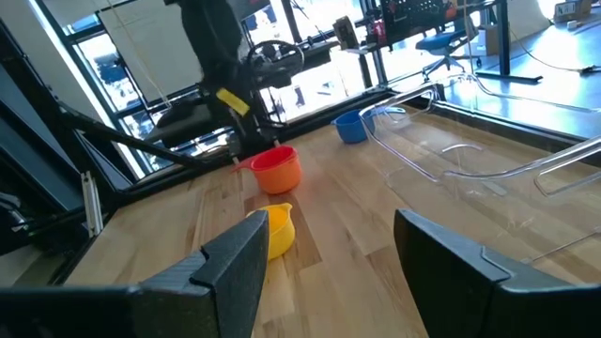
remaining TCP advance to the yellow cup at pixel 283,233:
0.222 meters
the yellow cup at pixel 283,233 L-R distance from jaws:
0.039 meters to the left
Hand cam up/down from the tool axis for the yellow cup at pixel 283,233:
down
